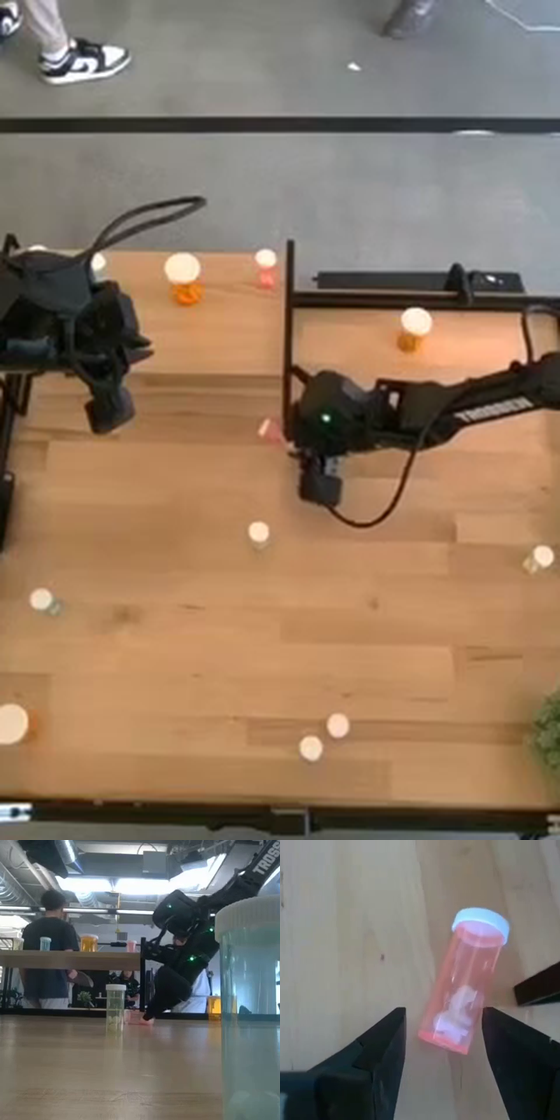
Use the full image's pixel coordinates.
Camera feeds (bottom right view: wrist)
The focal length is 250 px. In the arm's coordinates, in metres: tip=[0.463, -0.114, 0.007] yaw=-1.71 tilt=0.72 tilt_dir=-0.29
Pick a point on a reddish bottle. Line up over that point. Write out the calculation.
Reddish bottle: pixel (459, 984)
Where the gripper would land: (447, 1019)
Offset right in the image: about 0.005 m
Offset up in the image: about 0.016 m
Image right, in the arm's axes = (cos(yaw), sin(yaw)) = (cos(-1.71), sin(-1.71)) = (-0.139, -0.990)
Image up, in the arm's axes = (-sin(yaw), cos(yaw)) = (0.990, -0.139)
Move = offset right * image right + offset up * image up = 0.005 * (-0.139, -0.990) + 0.016 * (0.990, -0.139) = (0.015, -0.007) m
Goal = tip + move = (0.463, -0.114) + (0.015, -0.007) = (0.478, -0.121) m
Distance to move = sqrt(0.015^2 + (-0.007)^2) = 0.017 m
Lined up before moving (within 0.02 m)? 0.017 < 0.02, so yes
